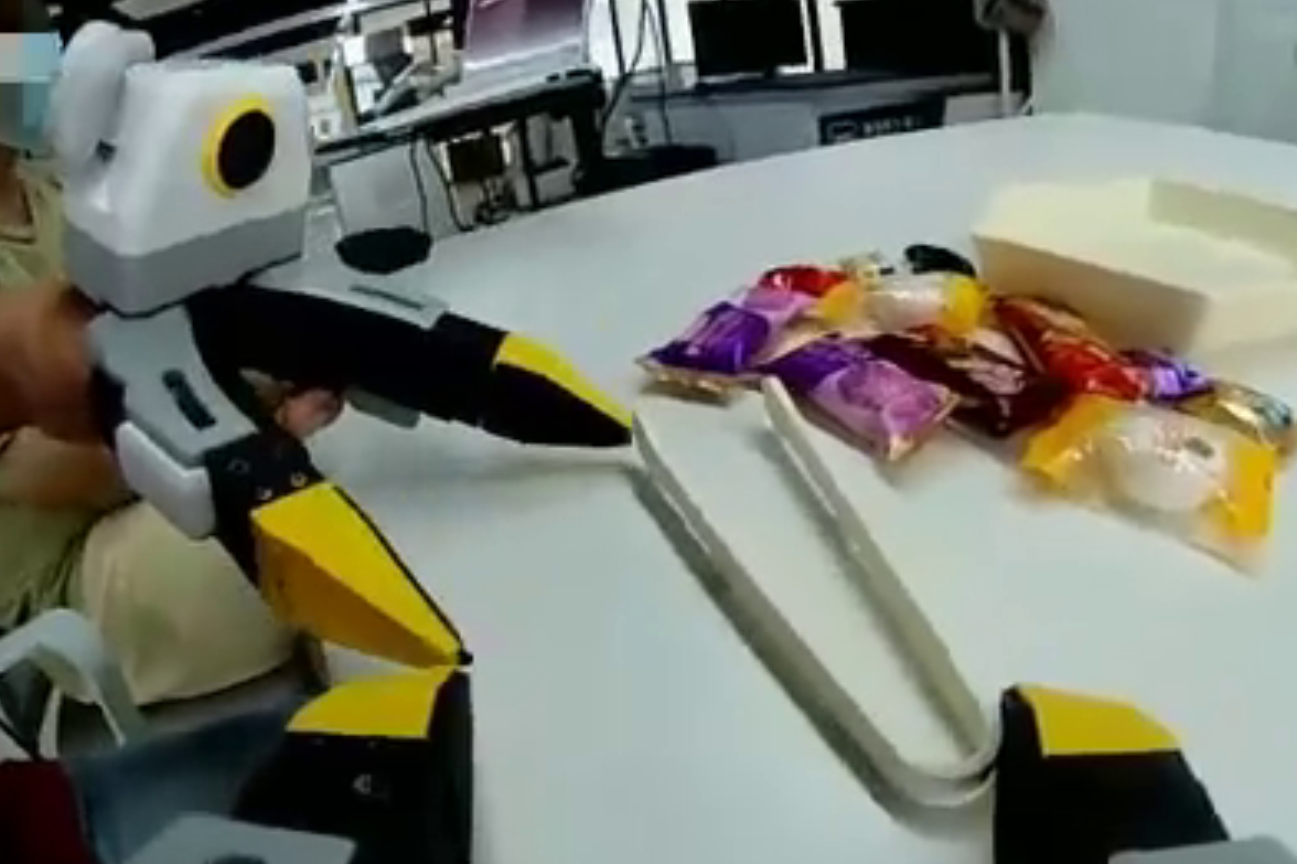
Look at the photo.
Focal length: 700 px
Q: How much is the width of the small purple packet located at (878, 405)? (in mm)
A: Roughly 28 millimetres.
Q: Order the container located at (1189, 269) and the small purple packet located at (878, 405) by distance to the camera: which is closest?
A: The small purple packet.
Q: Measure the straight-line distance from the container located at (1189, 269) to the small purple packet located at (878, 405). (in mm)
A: Roughly 229 millimetres.
